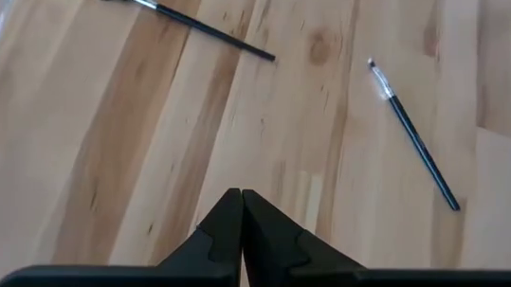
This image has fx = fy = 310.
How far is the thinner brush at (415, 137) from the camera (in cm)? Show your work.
True span ≈ 14.4 cm
Edge pixels: (369, 59), (458, 211)
Apparent span = √((458 - 369)² + (211 - 59)²) = 176 px
Depth = focal length × true span / apparent span = 310 × 14.4 / 176 = 25.4 cm
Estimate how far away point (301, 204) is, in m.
0.224
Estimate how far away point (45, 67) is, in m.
0.220
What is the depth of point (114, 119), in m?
0.219
